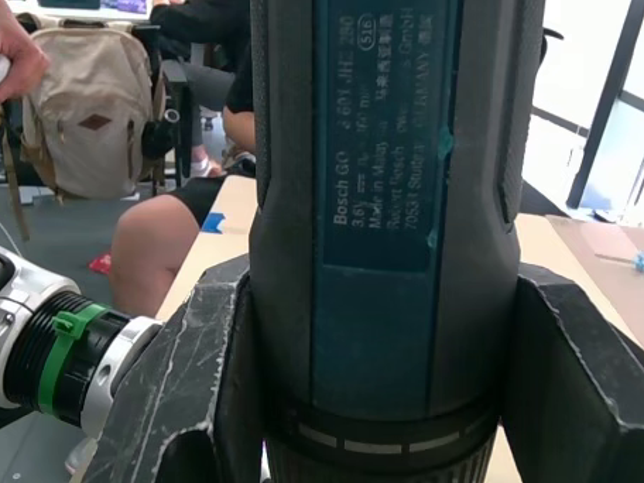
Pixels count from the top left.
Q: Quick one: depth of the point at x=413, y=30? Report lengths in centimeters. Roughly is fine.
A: Around 6 centimeters.
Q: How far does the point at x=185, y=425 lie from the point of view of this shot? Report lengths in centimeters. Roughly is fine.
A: 6 centimeters or so.
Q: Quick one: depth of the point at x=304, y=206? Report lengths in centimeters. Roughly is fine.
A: I'd estimate 7 centimeters.
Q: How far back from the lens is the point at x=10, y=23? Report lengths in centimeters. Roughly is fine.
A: Close to 67 centimeters.
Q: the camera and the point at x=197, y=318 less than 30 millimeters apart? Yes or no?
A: no
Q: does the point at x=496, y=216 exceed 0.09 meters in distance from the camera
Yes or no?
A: no
